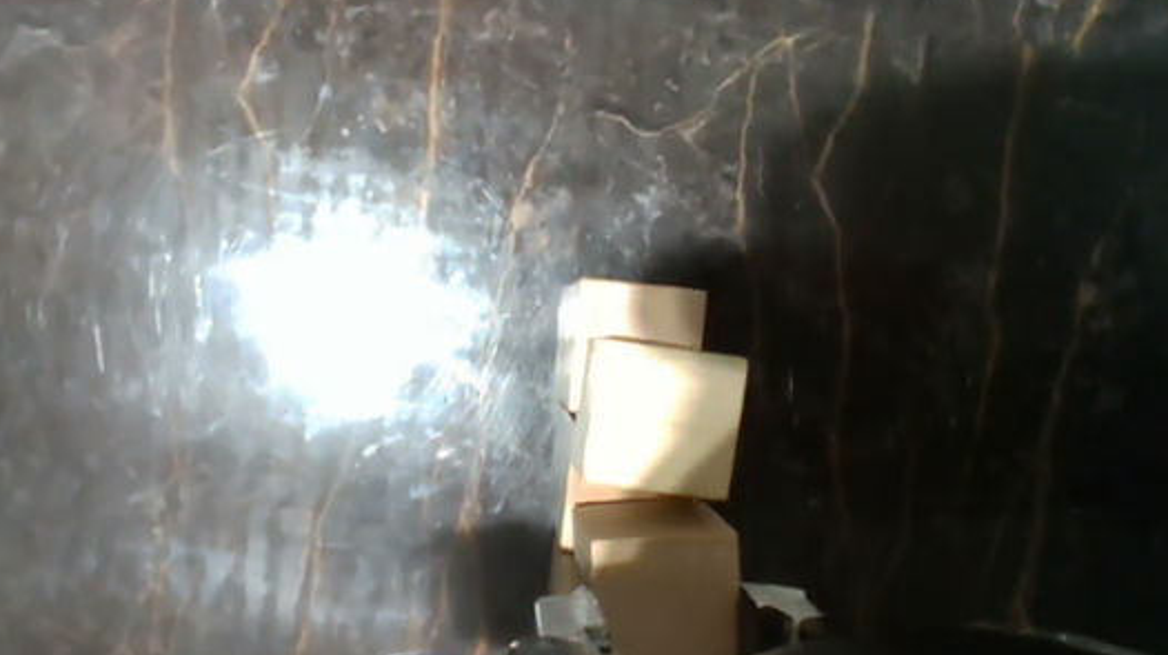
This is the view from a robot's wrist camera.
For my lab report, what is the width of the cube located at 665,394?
3.1 centimetres.
